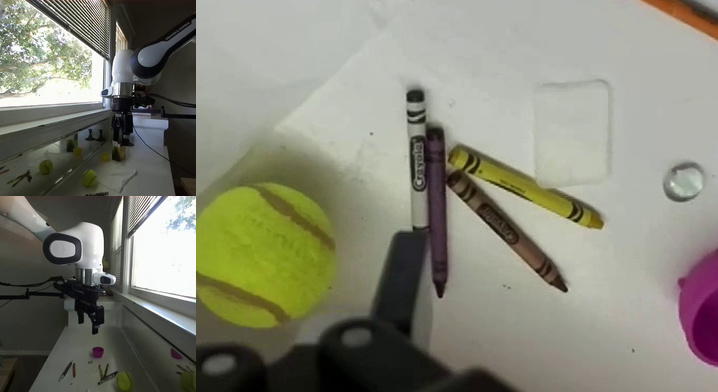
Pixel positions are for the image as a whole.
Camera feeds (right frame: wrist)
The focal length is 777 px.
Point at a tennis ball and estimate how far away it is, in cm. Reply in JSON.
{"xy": [261, 257], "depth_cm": 30.9}
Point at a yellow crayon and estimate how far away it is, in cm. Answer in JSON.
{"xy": [527, 185], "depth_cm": 37.2}
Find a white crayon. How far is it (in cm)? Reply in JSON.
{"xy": [419, 159], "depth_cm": 35.8}
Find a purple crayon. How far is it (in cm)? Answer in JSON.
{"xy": [435, 212], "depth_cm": 37.1}
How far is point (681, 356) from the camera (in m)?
0.431
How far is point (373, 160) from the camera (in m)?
0.364
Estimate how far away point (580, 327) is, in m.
0.417
